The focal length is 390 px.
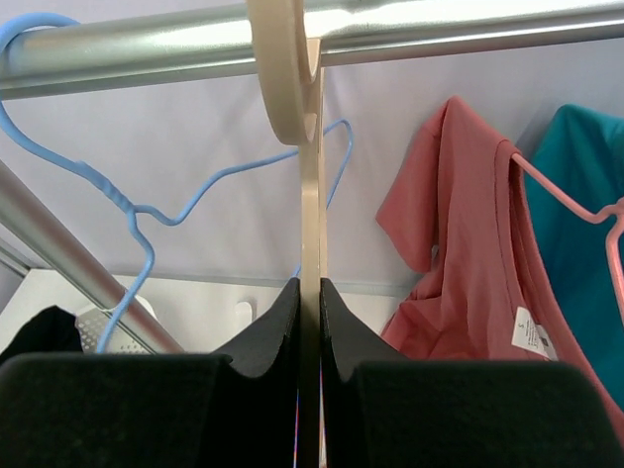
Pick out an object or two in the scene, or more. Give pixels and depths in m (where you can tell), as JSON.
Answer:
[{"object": "beige hanger", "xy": [309, 195]}, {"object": "metal rail", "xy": [440, 27], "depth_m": 0.111}, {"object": "pink hanger", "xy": [578, 209]}]

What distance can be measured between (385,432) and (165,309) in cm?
73.2

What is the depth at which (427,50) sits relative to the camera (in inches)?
4.64

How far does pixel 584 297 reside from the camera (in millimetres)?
360

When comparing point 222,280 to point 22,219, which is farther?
point 222,280

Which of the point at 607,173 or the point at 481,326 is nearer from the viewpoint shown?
the point at 607,173

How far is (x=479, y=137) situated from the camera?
28.1cm

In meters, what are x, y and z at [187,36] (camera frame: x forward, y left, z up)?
(0.120, 0.039, 0.062)

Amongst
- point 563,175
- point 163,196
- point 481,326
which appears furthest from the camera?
point 163,196

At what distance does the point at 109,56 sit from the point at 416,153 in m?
0.328

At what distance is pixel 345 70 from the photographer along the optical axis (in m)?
0.359

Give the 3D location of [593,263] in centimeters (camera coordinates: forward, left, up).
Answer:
(33.9, -25.2, -2.7)

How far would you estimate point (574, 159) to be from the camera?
0.323 m

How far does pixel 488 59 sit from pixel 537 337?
0.237 metres

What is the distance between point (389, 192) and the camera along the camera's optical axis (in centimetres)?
47.3

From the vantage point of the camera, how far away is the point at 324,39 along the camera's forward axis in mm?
120

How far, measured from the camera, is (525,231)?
0.246 metres

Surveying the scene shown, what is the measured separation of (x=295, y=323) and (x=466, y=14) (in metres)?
0.098
